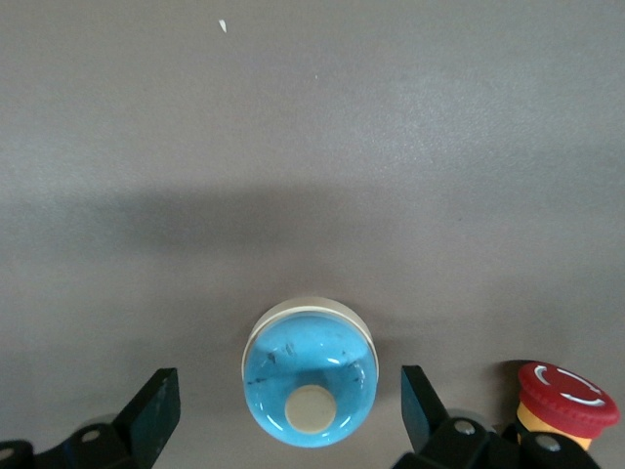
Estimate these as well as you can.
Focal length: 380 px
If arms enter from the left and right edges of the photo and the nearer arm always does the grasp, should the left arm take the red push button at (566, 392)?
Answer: no
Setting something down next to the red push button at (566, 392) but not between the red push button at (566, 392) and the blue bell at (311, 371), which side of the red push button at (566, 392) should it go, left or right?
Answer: right
